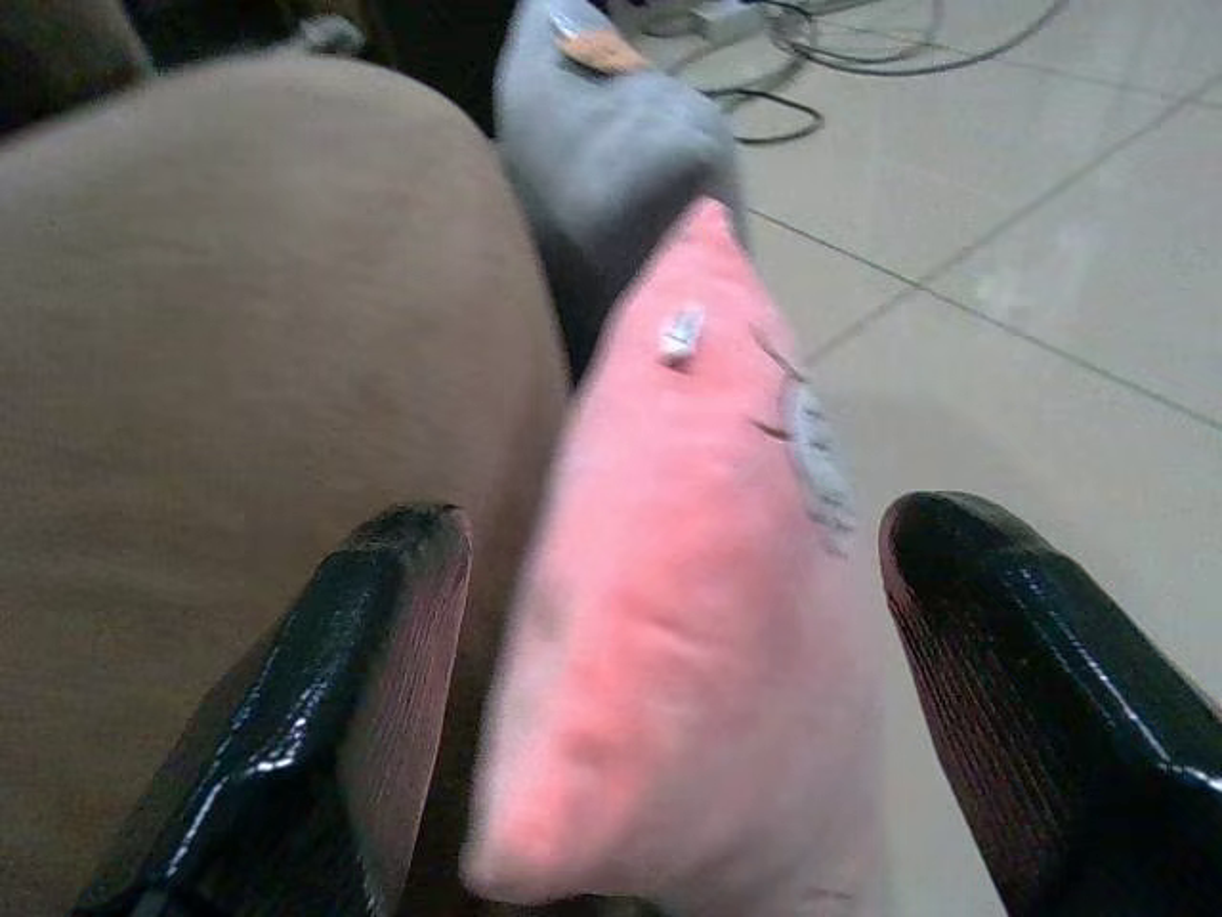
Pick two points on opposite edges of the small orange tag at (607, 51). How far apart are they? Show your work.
Physical size ≈ 4.5 cm
Endpoints: (562, 51), (634, 51)
Apparent size = 634 - 562 = 72 px
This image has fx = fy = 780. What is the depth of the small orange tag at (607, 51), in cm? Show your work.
Depth = focal length * physical size / apparent size = 780 * 4.5 / 72 = 48.8 cm
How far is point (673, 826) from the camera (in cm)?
22.2
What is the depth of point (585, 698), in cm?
21.0
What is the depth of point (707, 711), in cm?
22.9
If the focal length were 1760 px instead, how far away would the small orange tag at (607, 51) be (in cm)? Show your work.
Depth = focal length * physical size / apparent size = 1760 * 4.5 / 72 = 110.0 cm
